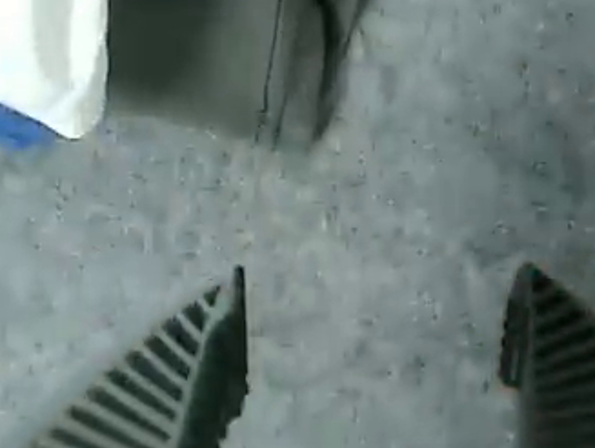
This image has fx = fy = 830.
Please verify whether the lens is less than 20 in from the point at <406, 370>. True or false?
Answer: True.
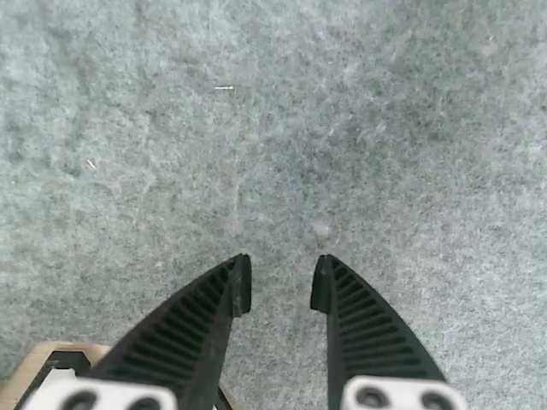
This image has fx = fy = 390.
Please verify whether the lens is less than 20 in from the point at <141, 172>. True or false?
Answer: True.
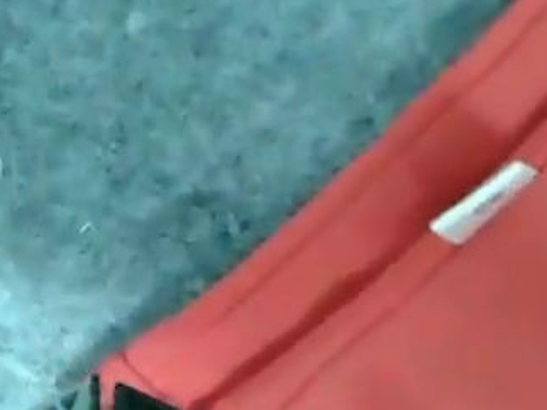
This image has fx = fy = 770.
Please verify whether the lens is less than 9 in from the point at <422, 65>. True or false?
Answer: True.
